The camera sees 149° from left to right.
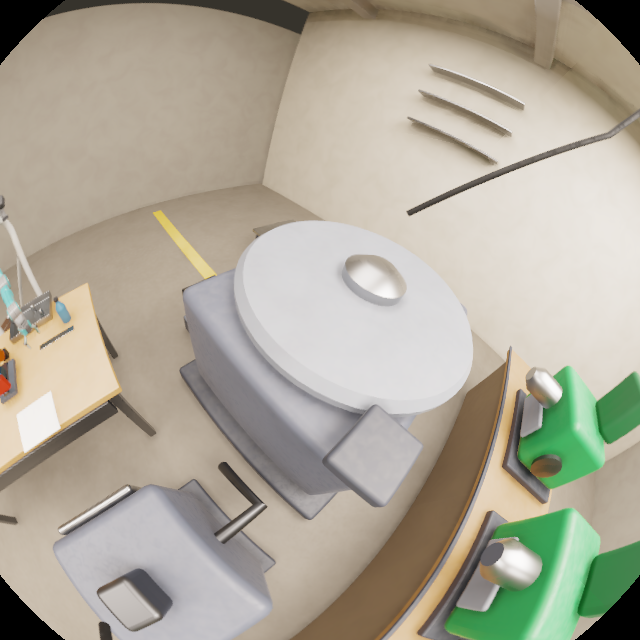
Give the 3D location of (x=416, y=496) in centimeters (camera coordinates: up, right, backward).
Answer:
(-144.4, 78.9, -155.0)

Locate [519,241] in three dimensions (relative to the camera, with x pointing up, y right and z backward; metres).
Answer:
(1.005, 2.554, -2.321)

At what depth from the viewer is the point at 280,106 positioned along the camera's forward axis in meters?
3.577

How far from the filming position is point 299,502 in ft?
4.161

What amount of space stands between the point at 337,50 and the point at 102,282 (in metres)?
4.928

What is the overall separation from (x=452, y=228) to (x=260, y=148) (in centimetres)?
407.8

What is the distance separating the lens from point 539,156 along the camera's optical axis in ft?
1.787

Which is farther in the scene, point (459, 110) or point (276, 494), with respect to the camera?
point (459, 110)

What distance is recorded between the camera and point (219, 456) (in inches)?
56.79

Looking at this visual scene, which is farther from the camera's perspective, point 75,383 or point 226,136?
point 226,136

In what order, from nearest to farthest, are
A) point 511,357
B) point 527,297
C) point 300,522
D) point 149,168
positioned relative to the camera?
point 300,522, point 511,357, point 527,297, point 149,168

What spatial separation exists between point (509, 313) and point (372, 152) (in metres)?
3.116

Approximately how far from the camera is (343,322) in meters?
1.044

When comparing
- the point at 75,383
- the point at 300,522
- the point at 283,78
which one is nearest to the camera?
the point at 75,383

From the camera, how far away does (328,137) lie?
11.137 feet

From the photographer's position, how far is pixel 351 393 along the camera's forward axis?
0.833 metres

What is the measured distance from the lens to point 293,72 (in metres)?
2.982

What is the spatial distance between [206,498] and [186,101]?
4989 mm

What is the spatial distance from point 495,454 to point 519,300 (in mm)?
2488

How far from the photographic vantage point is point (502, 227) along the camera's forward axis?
2410 millimetres

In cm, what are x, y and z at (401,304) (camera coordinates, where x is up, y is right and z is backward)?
(8.2, 43.0, -125.2)

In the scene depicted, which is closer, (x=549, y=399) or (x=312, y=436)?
(x=312, y=436)

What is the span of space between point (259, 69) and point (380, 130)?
262.9cm
